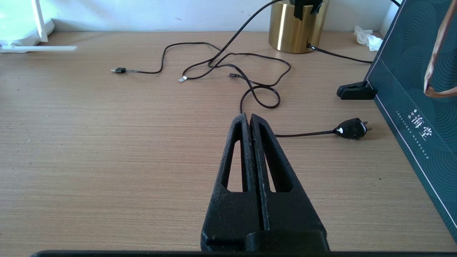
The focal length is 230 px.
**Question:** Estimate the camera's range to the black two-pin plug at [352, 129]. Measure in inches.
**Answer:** about 13.4 inches

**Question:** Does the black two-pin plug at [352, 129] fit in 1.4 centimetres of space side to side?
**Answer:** no

